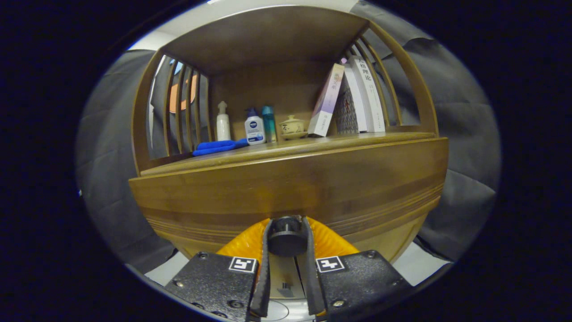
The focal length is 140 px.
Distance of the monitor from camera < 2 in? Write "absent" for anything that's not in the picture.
absent

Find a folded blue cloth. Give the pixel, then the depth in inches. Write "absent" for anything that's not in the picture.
(x=219, y=146), 13.7 in

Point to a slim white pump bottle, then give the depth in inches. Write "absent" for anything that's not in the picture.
(x=223, y=121), 16.8 in

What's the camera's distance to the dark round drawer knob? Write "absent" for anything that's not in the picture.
Approximately 4.1 in.

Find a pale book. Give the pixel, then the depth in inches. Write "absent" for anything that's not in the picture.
(x=327, y=101), 11.8 in

